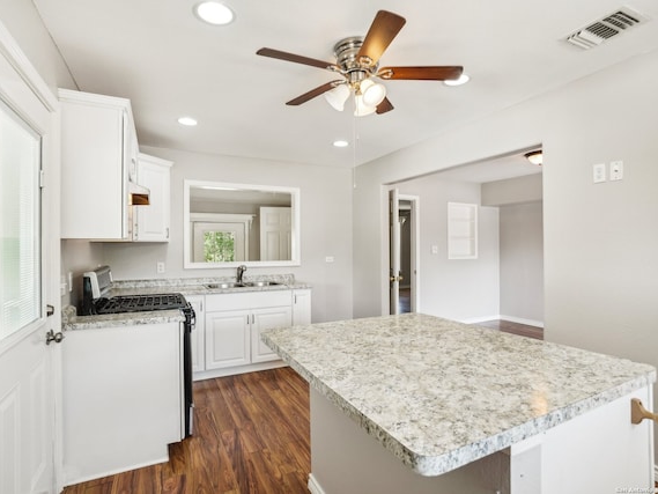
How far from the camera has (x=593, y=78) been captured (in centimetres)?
216

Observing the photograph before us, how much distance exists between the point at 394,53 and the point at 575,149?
1310 mm

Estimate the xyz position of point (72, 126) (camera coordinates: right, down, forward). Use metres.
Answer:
(-1.40, -0.66, 2.06)

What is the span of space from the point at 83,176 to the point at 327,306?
325 centimetres

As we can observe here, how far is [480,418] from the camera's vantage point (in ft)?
2.69

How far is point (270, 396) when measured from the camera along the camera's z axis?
3.27m

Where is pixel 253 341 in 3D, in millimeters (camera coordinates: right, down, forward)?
(-776, 988, 3850)

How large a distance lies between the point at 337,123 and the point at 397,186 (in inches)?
70.1

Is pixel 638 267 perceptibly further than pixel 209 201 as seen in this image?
No

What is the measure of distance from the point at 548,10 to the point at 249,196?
168 inches

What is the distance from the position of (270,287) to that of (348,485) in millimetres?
2580

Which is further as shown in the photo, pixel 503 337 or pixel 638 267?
pixel 638 267

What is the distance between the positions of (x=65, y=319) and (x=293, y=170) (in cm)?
303

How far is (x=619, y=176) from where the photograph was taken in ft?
6.71

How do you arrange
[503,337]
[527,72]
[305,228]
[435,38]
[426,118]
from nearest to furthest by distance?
[503,337] < [435,38] < [527,72] < [426,118] < [305,228]

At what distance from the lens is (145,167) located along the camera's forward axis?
11.4ft

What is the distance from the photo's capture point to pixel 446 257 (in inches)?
226

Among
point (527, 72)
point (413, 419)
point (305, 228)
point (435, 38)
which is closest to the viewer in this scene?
point (413, 419)

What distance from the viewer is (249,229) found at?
5455 millimetres

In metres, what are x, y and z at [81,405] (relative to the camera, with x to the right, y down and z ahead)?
(-1.37, 0.88, 2.10)

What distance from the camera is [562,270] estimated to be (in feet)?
7.73

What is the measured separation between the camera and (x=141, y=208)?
3.46 metres

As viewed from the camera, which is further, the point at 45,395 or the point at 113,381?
the point at 113,381
